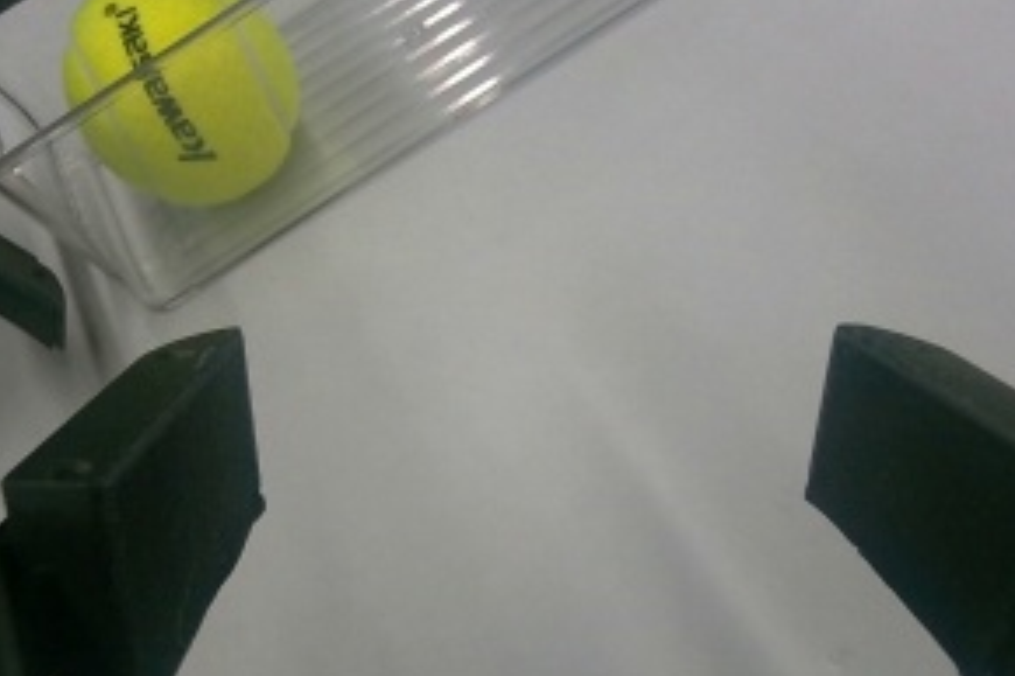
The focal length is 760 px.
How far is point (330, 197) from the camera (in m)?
0.251
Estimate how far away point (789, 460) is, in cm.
18.1
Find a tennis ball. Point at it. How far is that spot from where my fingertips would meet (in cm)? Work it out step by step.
Where the fingertips would meet: at (541, 432), depth: about 11.2 cm
Tennis ball: at (183, 85), depth: about 20.5 cm
Forward = object depth - fingertip depth = 20.5 - 11.2 = 9.3 cm
Right of the fingertips: about -9.0 cm
Down from the fingertips: about -8.9 cm
Distance = sqrt(forward^2 + right^2 + down^2) = sqrt(9.3^2 + (-9.0)^2 + (-8.9)^2) = 15.7 cm
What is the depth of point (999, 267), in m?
0.187
